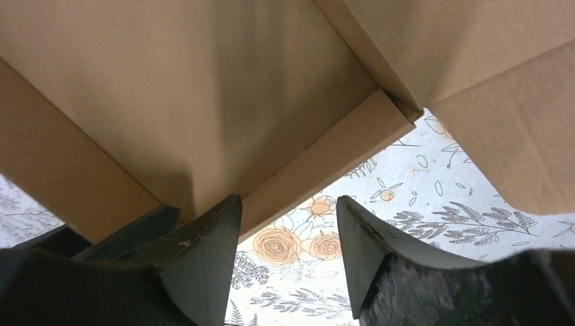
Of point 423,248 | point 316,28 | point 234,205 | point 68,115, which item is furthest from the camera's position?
point 68,115

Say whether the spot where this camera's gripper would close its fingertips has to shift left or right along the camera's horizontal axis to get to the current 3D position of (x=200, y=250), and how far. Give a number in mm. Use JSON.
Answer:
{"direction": "left", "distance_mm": 25}

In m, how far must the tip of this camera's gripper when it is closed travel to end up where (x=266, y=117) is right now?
0.067

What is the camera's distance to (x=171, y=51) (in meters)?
0.181

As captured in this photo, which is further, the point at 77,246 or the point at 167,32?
the point at 77,246

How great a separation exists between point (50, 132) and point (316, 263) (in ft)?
0.720

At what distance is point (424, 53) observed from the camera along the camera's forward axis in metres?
0.106

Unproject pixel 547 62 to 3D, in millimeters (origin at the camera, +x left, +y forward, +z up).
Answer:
(-87, 98, 35)

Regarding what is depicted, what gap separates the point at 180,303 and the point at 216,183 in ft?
0.503

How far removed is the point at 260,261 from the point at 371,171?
0.123 m

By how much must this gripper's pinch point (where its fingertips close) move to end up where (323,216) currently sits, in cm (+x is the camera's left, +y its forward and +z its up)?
(-2.6, 7.4, -2.0)

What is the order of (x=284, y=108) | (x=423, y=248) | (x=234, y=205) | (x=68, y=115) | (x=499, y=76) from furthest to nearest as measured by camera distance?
(x=68, y=115) > (x=284, y=108) > (x=234, y=205) > (x=499, y=76) > (x=423, y=248)

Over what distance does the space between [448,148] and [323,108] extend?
85mm

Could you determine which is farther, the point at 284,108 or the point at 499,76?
the point at 284,108

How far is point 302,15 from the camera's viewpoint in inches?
6.46

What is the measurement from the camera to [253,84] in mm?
184

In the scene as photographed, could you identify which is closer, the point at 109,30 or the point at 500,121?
the point at 500,121

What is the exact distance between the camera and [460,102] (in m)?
0.111

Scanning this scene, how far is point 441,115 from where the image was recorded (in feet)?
0.381

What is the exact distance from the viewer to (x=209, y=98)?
0.191 meters

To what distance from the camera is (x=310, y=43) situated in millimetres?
170

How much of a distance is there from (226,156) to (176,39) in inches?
3.16

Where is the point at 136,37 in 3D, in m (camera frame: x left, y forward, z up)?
(0.095, 0.180, 0.080)

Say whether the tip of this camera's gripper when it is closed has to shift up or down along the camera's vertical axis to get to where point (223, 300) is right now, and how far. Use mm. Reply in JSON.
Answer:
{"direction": "down", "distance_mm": 33}

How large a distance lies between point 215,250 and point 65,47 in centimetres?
18.3

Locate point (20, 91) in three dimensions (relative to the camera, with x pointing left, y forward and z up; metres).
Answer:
(0.183, 0.197, 0.051)

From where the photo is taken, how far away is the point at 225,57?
7.03 inches
